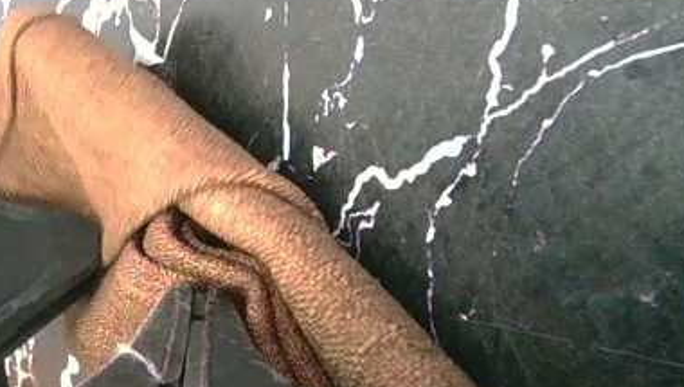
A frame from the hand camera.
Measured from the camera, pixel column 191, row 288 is 5.4 in away.
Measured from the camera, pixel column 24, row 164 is 6.7 in away.
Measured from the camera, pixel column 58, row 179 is 6.5 in away.
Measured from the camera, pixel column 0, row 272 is 6.2 in away.
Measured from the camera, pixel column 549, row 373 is 4.0 in away.
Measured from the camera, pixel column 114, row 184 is 6.0 in away.
